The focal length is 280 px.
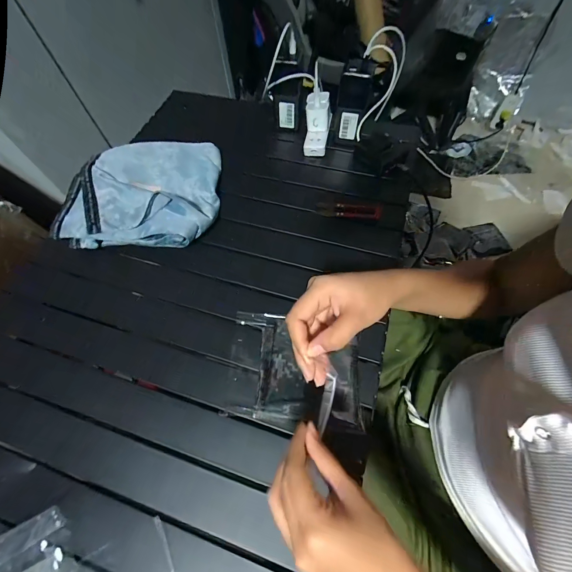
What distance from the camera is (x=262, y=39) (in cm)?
104.8

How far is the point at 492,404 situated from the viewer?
301 millimetres

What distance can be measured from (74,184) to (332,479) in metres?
0.589

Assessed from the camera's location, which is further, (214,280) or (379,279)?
(214,280)

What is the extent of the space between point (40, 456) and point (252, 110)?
65.9 cm

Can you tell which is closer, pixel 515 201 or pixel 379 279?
pixel 379 279

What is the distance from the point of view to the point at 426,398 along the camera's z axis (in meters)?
0.398

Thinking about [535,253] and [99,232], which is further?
[99,232]

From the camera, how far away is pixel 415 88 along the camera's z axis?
1.064 m

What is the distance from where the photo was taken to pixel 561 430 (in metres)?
0.187

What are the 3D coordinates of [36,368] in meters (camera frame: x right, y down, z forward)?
(-0.347, 0.115, 0.396)

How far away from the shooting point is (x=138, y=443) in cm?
34.7

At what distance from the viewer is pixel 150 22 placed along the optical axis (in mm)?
945

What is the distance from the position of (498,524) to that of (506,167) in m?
1.248

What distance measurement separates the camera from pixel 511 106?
3.647 feet

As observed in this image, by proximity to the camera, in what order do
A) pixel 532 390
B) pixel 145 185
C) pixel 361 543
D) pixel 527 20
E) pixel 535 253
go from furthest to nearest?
1. pixel 527 20
2. pixel 145 185
3. pixel 535 253
4. pixel 532 390
5. pixel 361 543

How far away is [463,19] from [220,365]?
128.4 centimetres

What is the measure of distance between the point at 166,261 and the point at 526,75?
1.474 m

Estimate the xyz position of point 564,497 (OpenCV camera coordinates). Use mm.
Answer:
(182, 138, 185)

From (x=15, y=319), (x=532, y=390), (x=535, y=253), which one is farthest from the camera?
(x=15, y=319)

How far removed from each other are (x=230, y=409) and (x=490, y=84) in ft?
5.044

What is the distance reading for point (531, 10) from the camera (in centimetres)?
94.2

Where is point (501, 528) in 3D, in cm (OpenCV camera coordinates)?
(20.8, 23.4, 27.5)
